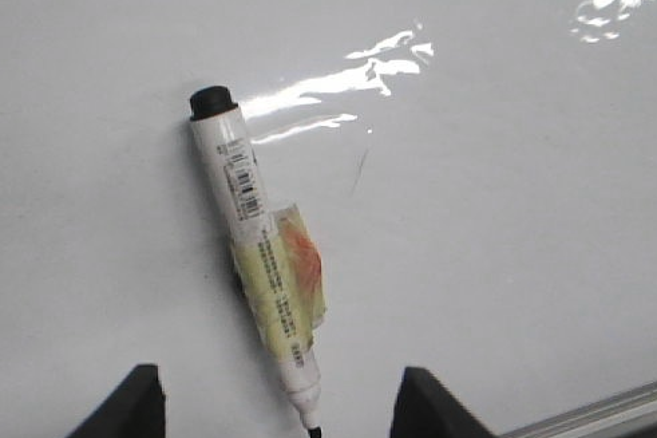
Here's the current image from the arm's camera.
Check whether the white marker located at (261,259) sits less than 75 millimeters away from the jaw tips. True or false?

false

